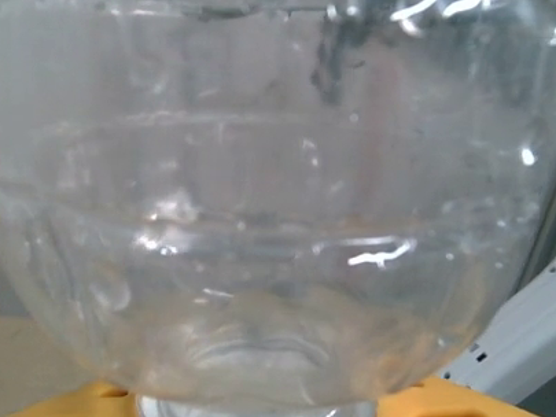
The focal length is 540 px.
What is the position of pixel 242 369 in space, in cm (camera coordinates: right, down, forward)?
(-0.4, 2.0, 6.6)

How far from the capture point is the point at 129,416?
72 mm

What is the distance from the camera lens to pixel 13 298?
2.439 feet

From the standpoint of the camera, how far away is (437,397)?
0.08 metres

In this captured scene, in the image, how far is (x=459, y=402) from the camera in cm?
7.4

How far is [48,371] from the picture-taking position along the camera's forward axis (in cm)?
60.6

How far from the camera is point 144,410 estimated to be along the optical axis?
7.2 centimetres

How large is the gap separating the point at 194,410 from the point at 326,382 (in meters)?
0.02

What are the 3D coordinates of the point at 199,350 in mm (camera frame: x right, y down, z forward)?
(-10, 17, 66)

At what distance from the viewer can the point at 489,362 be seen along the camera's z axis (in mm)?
401

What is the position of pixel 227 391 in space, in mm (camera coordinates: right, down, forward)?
(-6, 22, 66)

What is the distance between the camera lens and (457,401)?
7.5 cm

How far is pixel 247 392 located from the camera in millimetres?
66
